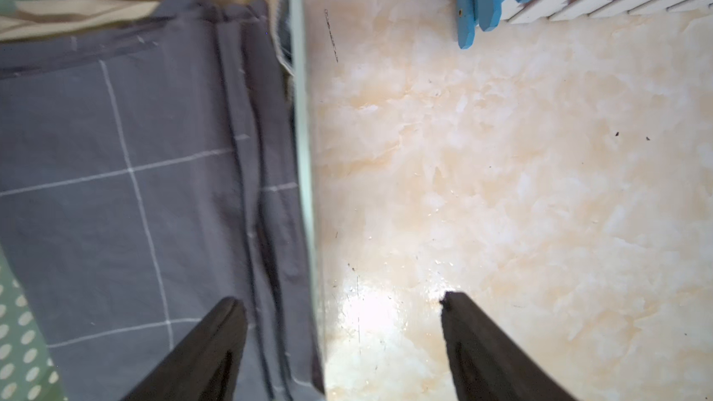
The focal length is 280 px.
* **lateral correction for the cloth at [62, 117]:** Left
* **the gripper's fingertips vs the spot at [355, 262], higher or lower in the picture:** Lower
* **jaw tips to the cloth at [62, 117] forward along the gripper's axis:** 8.5 centimetres
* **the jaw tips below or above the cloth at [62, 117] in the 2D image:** Below
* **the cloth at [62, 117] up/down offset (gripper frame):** Up by 3.7 centimetres
